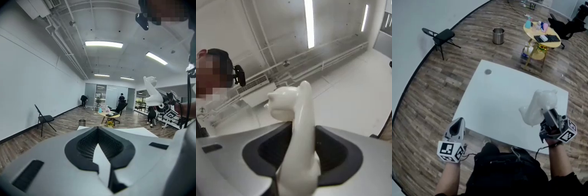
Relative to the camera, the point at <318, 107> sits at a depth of 2.41 meters.
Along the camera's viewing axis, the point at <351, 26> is 2.76 meters out.
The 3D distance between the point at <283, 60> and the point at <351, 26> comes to 4.43 meters.
